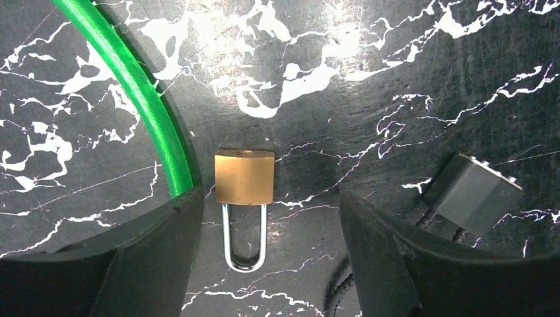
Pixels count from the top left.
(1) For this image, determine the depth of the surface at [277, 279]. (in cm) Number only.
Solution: 17.4
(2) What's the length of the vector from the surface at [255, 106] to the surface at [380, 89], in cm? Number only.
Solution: 6.3
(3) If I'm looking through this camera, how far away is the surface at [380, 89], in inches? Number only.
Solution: 5.6
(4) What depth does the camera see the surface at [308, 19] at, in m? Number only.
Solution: 0.133
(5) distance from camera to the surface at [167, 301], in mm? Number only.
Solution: 101
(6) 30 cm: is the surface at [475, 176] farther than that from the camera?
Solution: no
